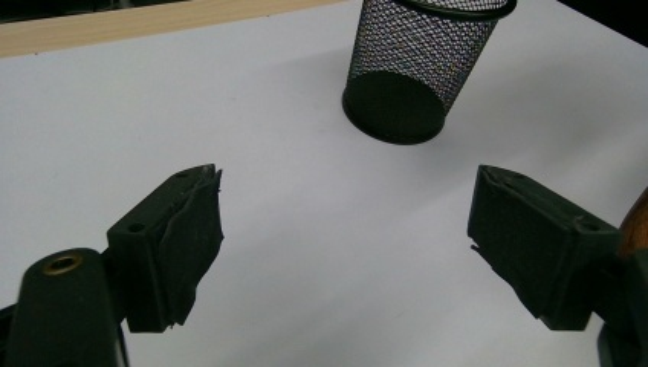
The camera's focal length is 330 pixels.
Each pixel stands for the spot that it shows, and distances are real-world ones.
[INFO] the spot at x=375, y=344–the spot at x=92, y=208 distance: 17 centimeters
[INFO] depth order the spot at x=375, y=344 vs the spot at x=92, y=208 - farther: The spot at x=92, y=208
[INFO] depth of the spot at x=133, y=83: 25 centimeters
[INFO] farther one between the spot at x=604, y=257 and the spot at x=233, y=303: The spot at x=233, y=303
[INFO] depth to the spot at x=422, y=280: 18 centimeters
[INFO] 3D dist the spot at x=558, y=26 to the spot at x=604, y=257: 46 centimeters
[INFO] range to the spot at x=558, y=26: 40 centimeters
